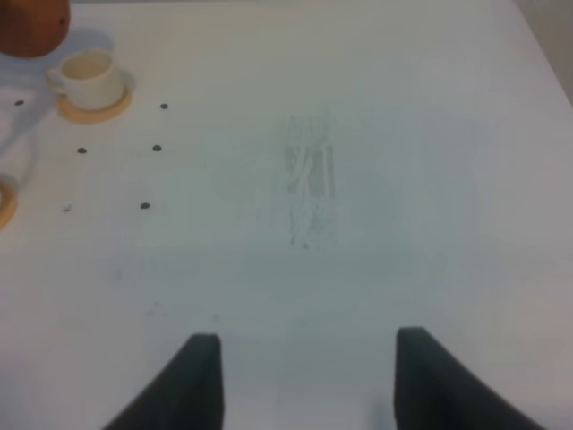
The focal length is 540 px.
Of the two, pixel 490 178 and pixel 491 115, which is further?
pixel 491 115

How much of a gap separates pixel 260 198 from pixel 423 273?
0.149m

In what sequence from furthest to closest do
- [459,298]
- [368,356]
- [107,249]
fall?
[107,249], [459,298], [368,356]

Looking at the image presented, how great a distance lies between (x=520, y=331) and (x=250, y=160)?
0.262 m

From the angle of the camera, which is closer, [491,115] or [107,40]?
[491,115]

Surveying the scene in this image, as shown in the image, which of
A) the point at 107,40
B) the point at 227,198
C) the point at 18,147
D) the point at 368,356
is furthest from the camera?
the point at 107,40

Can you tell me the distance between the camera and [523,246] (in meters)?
0.427

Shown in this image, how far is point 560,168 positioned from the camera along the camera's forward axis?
48.1cm

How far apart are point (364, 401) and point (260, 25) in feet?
1.492

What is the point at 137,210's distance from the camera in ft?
1.511

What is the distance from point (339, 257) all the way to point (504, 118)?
23.2 centimetres

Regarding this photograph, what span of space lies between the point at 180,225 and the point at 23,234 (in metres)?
0.126

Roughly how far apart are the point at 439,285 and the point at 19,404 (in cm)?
29.8

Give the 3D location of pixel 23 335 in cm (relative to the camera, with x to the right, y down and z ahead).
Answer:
(-18.6, 8.4, 38.7)

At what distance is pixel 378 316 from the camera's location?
0.389 meters

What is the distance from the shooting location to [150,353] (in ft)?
1.233

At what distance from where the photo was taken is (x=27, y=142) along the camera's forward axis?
1.699ft

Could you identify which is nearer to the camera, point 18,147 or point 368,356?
point 368,356

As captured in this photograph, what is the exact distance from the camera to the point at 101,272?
42.0 cm

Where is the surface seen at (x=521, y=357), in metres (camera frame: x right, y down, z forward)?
(0.155, 0.094, 0.367)

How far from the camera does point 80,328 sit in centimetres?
39.0

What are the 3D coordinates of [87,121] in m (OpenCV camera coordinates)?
(-0.195, -0.092, 0.534)

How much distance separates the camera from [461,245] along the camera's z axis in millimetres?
429
